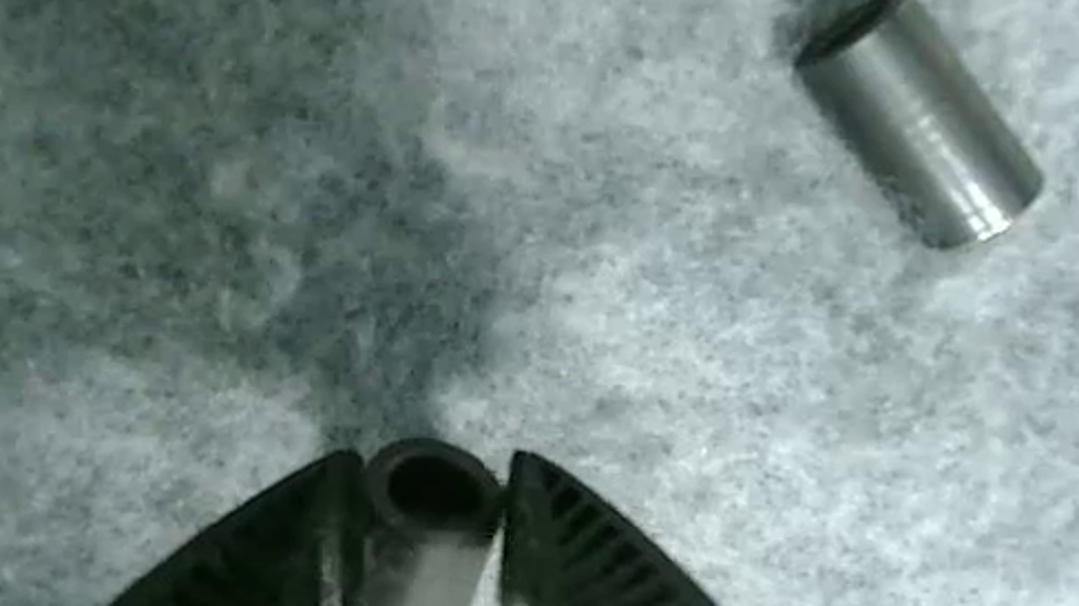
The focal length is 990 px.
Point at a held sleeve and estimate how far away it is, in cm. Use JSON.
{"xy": [414, 573], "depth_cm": 11.9}
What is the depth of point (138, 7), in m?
0.132
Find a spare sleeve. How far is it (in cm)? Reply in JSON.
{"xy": [920, 118], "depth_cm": 13.5}
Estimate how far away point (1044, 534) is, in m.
0.154
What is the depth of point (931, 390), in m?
0.151
